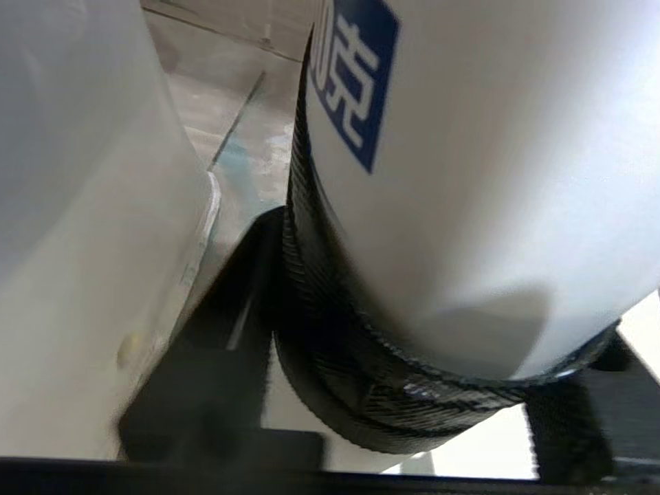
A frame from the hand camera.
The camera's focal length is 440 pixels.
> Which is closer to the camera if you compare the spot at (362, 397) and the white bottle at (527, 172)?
the white bottle at (527, 172)
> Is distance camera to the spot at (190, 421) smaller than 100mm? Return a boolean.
true
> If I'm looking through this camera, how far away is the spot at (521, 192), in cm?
4.8cm
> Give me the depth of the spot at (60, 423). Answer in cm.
15.8cm
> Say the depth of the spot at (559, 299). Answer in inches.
2.3in
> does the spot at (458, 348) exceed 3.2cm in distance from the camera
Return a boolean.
true
